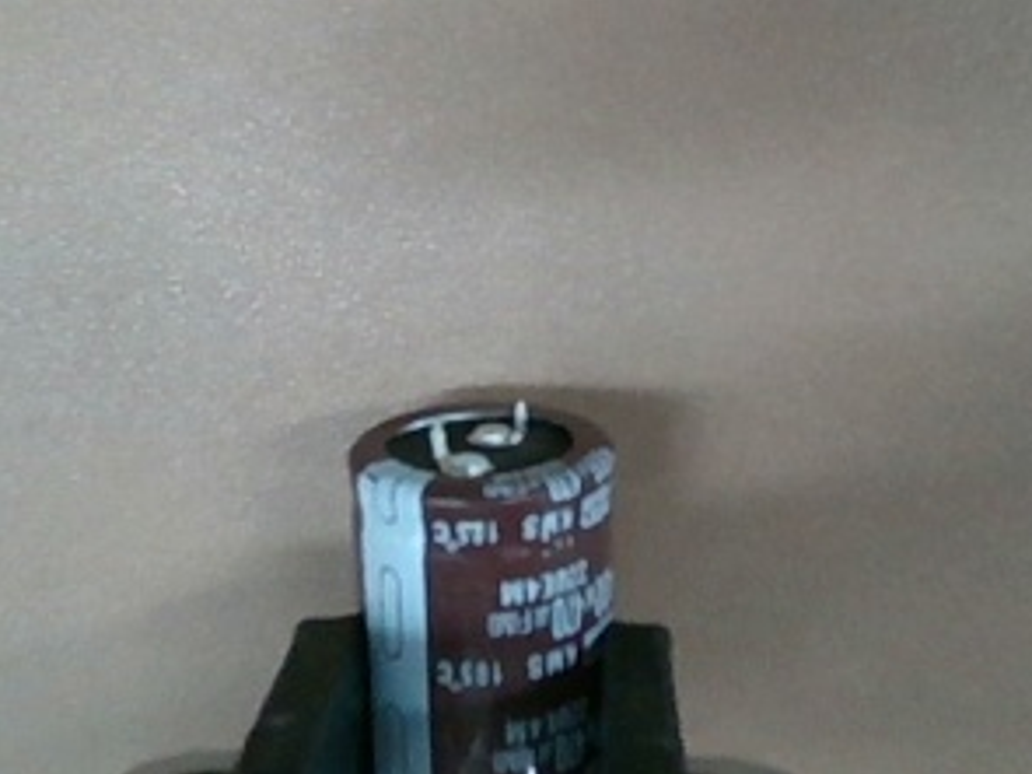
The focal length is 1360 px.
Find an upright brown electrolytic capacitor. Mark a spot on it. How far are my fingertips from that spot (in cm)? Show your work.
Where the fingertips would meet: pixel (478, 748), depth ≈ 16.4 cm
Upright brown electrolytic capacitor: pixel (484, 621), depth ≈ 14.5 cm
Forward = object depth − fingertip depth = 14.5 − 16.4 = -1.9 cm
Right of the fingertips ≈ 0.2 cm
Down from the fingertips ≈ -2.1 cm
Straight-line distance = √(forward² + right² + down²) = √((-1.9)² + 0.2² + (-2.1)²) = 2.8 cm
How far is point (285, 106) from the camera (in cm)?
17.7
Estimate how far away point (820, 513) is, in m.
0.176
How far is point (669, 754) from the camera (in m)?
0.131
